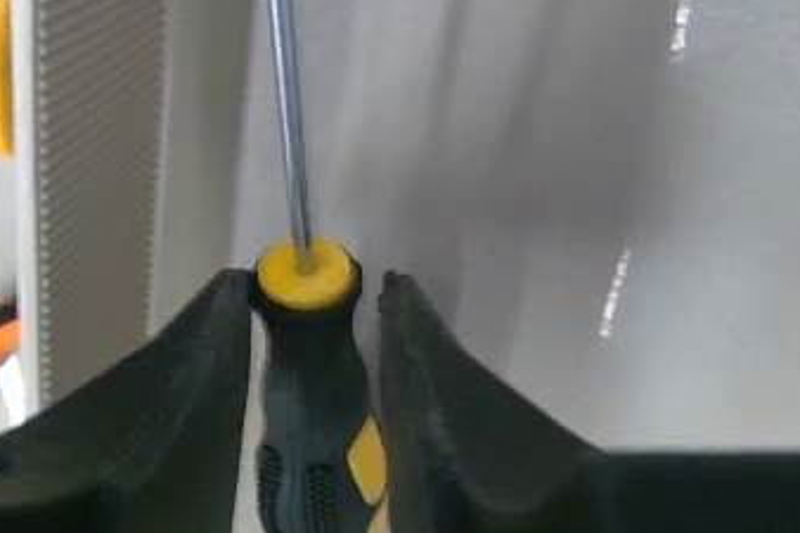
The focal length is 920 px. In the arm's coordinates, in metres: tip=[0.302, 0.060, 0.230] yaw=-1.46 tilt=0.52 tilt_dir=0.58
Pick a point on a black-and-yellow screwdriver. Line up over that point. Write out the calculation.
Black-and-yellow screwdriver: at (311, 418)
Going straight down, the gripper lands at: (315, 295)
Offset right in the picture ≈ 0.002 m
Offset up in the picture ≈ -0.014 m
Picture right, in the arm's axes = (cos(yaw), sin(yaw)) = (cos(-1.46), sin(-1.46)) = (0.111, -0.994)
Picture up, in the arm's axes = (-sin(yaw), cos(yaw)) = (0.994, 0.111)
Move = offset right · picture right + offset up · picture up = 0.002 · (0.111, -0.994) + (-0.014) · (0.994, 0.111) = (-0.014, -0.004) m
Goal = tip + move = (0.302, 0.060) + (-0.014, -0.004) = (0.288, 0.056) m
Length of the move = √((-0.014)² + (-0.004)²) = 0.015 m
Lined up before moving (within 0.02 m)? 0.015 < 0.02, so yes
